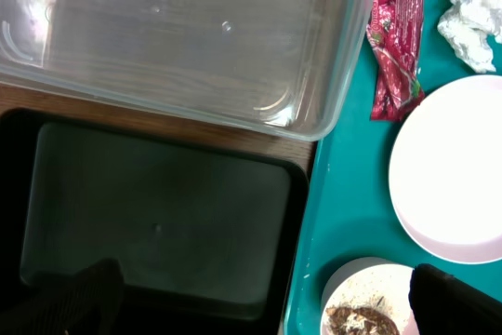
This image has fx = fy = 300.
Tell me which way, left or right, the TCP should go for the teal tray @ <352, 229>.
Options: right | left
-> right
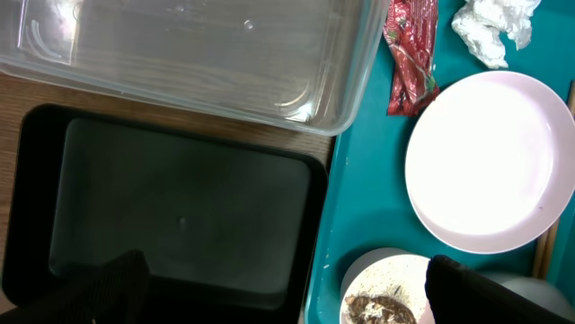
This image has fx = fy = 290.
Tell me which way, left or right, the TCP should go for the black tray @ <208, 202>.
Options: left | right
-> left
